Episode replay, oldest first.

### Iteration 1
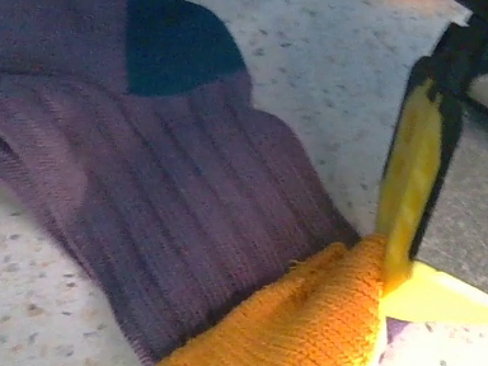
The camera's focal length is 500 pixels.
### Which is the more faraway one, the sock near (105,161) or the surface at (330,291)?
the sock near (105,161)

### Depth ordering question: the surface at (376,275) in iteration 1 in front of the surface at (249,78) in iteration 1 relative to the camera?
yes

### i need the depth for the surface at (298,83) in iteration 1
roughly 0.20m


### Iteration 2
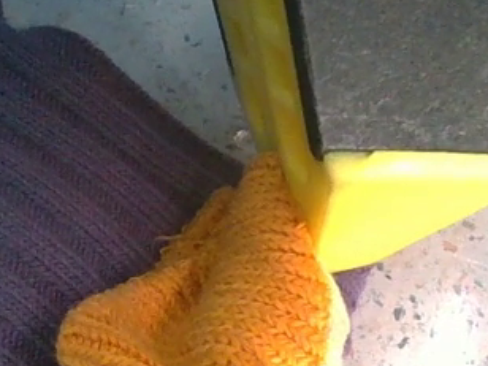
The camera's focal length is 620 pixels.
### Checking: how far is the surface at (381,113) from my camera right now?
roughly 0.08m

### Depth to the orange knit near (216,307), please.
roughly 0.09m

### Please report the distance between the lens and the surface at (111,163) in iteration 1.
roughly 0.17m

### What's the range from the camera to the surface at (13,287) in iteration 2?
roughly 0.12m


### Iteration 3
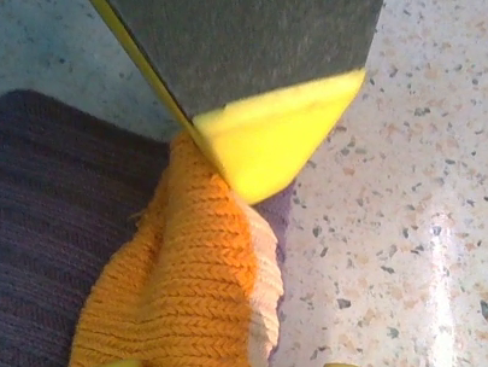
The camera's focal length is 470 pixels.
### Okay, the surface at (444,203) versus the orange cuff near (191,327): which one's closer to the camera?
the orange cuff near (191,327)

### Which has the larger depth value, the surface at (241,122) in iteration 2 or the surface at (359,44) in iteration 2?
the surface at (241,122) in iteration 2

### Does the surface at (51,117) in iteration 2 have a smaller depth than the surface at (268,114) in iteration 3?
no

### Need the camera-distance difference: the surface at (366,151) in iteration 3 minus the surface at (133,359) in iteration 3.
roughly 0.06m

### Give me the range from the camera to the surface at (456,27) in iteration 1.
roughly 0.12m

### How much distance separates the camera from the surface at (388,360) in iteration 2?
roughly 0.13m

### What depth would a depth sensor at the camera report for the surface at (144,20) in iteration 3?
roughly 0.07m

